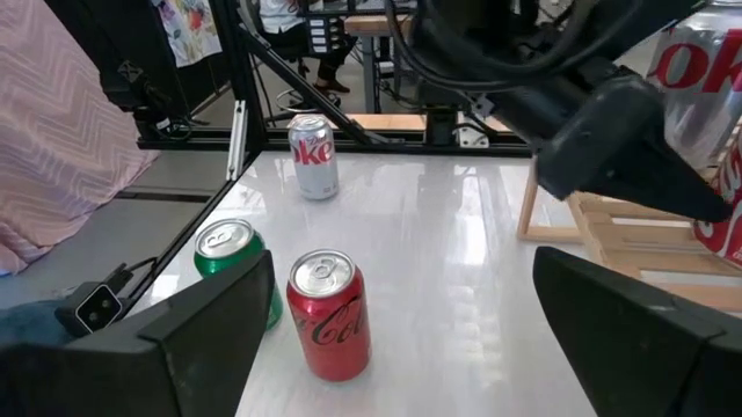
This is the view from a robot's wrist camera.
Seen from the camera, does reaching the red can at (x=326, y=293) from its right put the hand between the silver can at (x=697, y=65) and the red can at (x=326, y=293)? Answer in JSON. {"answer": "yes"}
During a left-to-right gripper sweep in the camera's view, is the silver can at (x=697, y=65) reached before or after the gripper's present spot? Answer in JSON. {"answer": "after"}
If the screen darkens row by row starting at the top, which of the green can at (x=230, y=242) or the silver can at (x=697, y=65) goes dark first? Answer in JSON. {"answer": "the silver can"}
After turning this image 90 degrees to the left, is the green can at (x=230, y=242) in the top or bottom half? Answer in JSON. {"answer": "bottom"}
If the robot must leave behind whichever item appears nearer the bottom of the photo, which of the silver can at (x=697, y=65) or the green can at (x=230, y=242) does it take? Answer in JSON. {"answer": "the silver can"}
